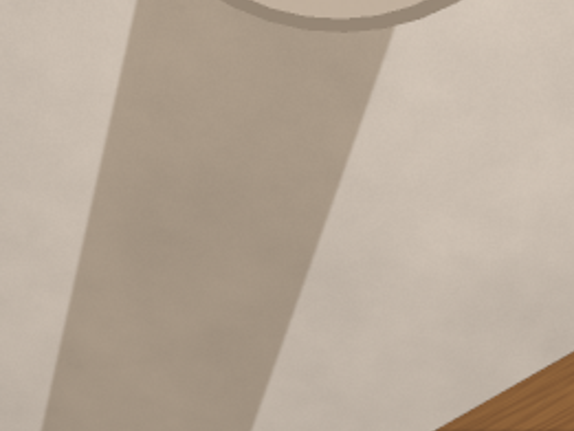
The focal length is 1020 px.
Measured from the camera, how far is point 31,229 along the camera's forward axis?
331mm

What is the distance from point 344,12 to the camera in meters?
0.146

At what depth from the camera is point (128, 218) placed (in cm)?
32.5

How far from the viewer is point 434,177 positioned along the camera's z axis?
304 millimetres

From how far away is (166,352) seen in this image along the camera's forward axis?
357 mm

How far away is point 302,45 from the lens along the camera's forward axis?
284 millimetres
